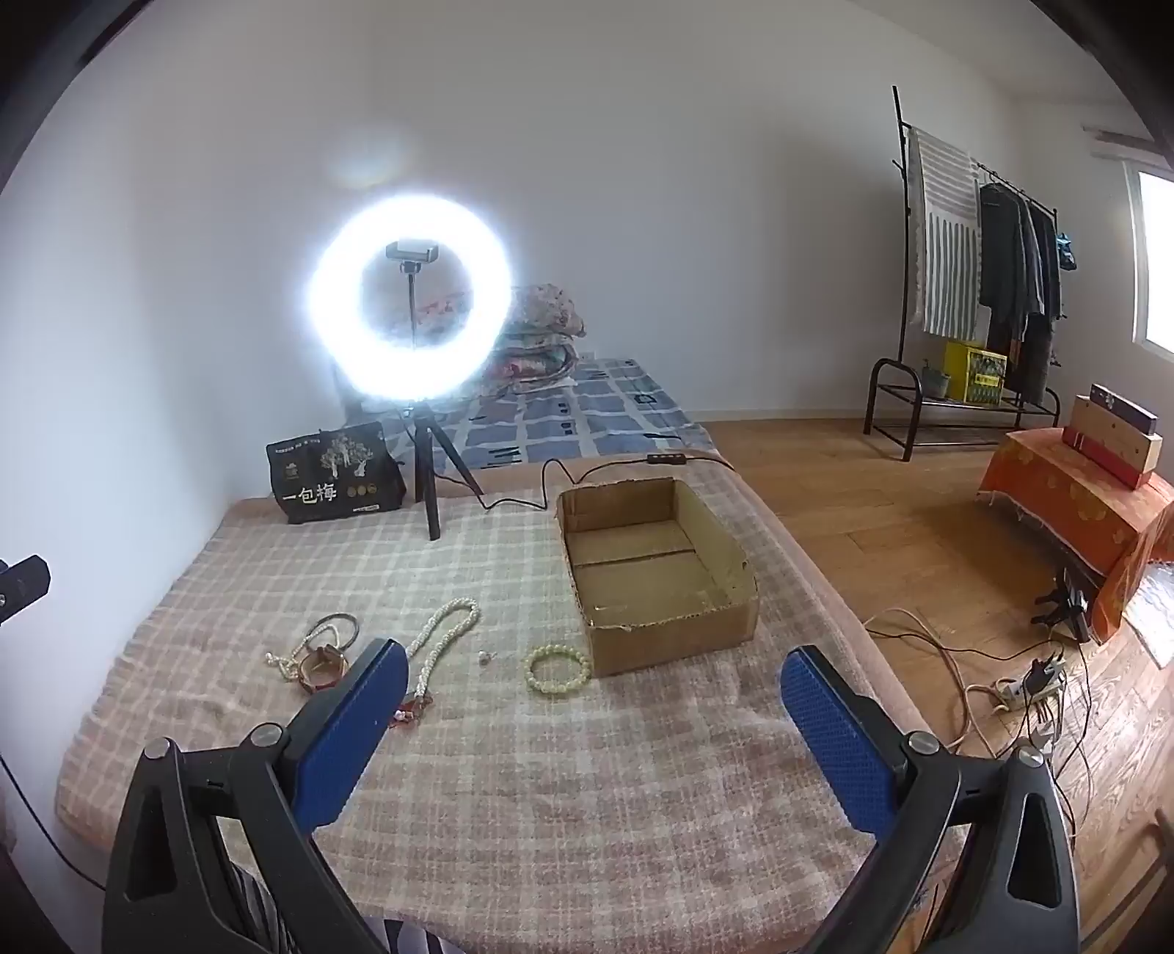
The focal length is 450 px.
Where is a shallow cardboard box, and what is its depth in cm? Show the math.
Location: (666, 588)
Opposite edges: (573, 586), (740, 547)
Span in the image = √((740 − 573)² + (586 − 547)²) = 171 px
Physical span ≈ 19.3 cm
Distance from the camera = focal length × physical span / span in the image = 450 × 19.3 / 171 = 50.8 cm
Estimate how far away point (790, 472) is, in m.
1.52
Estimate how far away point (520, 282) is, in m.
1.63
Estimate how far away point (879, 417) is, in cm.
194.6
